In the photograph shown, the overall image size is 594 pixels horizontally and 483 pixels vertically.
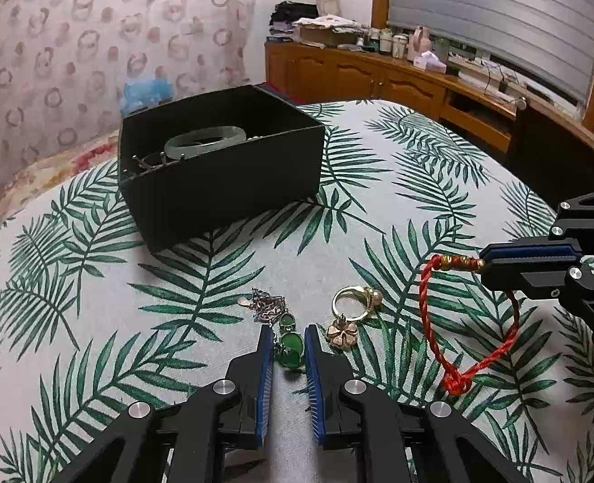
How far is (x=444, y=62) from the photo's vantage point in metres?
1.17

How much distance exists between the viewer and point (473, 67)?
107.4 cm

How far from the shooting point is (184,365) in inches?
4.52

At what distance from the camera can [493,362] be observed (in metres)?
0.12

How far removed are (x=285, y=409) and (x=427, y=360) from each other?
0.244ft

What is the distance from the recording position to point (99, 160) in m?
0.85

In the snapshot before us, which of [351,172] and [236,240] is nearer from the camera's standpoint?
[236,240]

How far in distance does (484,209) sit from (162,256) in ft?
0.87

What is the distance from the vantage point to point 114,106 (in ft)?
4.79

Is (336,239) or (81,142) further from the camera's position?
(81,142)

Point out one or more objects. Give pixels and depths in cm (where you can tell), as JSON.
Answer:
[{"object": "green-stone pendant", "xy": [290, 345], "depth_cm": 12.1}, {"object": "gold ring", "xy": [353, 302]}, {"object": "flower charm", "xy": [342, 334], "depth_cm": 12.6}, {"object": "pale green bangle", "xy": [204, 140]}, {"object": "round table", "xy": [109, 273], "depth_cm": 14.9}, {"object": "open black box", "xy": [222, 183], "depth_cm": 15.5}]

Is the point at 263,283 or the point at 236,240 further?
the point at 236,240

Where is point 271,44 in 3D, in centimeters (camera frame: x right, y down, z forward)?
(-18.3, -154.9, 176.5)

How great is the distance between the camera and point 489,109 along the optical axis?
0.94 m

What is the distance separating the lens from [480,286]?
153mm

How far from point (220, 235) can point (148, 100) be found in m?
1.89

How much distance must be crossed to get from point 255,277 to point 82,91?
2.05 meters

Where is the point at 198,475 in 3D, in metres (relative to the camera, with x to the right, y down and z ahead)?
(-0.021, 0.050, 0.042)
